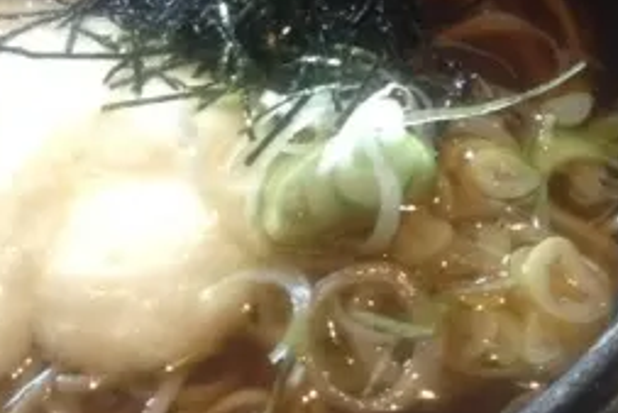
**I need the length of the sliced green onion at (565,282). (in meters)**
0.017 metres

**What's the z-distance of the sliced green onion at (565,282) from the camera? (in meters)**
0.407 metres

